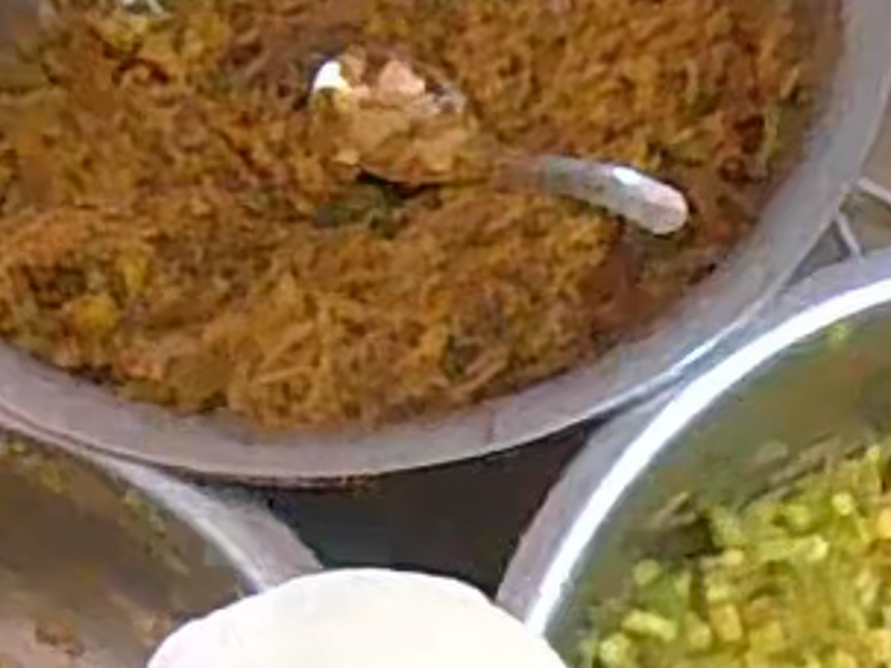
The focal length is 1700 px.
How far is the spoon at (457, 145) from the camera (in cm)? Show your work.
Opposite edges: (313, 74), (664, 237)
Actual span across the line of sight ≈ 13.6 cm
Span in the image = √((664 − 313)² + (237 − 74)²) = 387 px
Depth = focal length × actual span ÷ span in the image = 1700 × 13.6 ÷ 387 = 59.7 cm
